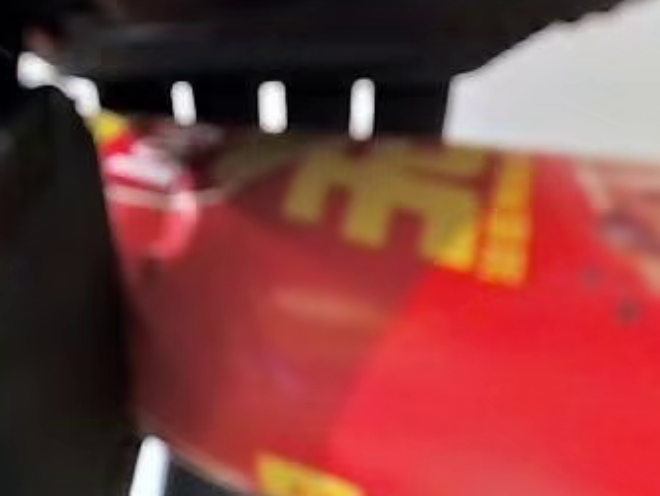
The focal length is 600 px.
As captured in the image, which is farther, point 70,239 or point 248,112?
point 248,112

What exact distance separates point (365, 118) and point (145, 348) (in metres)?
0.050

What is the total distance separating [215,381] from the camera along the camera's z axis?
8.4cm

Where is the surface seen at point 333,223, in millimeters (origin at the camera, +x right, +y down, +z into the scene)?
(0, -4, 83)

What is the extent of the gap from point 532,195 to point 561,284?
0.044ft

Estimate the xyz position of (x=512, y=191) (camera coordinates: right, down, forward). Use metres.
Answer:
(0.026, -0.008, 0.086)

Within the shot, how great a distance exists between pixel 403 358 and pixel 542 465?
2.1cm

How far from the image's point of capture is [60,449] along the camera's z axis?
2.92 inches

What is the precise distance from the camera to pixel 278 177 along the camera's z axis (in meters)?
0.088

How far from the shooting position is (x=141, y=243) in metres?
0.085

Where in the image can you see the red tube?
(565, 336)

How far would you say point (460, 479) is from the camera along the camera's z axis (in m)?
0.080

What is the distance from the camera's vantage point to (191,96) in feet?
0.310

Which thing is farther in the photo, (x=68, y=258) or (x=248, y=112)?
(x=248, y=112)

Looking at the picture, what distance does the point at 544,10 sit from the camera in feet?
0.206

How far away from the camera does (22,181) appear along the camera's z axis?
0.196 feet
